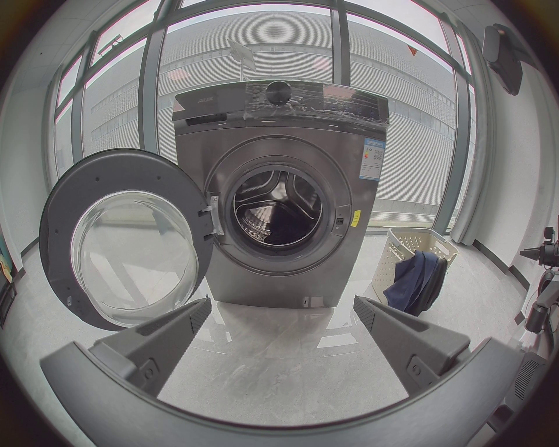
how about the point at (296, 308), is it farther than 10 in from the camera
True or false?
True
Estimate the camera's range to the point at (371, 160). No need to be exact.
The camera is 35 cm from the point at (371, 160).
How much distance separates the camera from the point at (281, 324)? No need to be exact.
Roughly 58 cm from the viewpoint.
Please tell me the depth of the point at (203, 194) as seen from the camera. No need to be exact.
42 cm from the camera.
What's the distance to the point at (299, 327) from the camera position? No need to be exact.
Maybe 57 cm.
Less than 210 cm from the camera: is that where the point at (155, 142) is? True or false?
True
